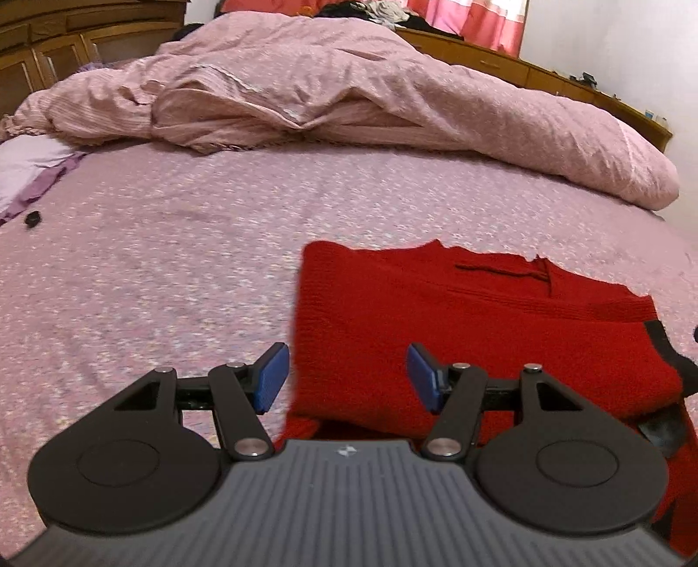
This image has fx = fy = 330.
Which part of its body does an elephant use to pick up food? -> An elephant uses its trunk to pick up food.
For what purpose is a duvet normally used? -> Keeping warm in bed.
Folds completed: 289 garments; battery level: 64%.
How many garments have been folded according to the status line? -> 289 garments.
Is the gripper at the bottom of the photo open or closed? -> It is open.
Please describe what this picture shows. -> A gripper is positioned before a folded red garment on a bed with a pink patterned sheet, with a bunched-up pink duvet lying behind it.
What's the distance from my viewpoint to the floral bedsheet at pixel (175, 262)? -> 11.7 inches
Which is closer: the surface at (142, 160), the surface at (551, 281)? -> the surface at (551, 281)
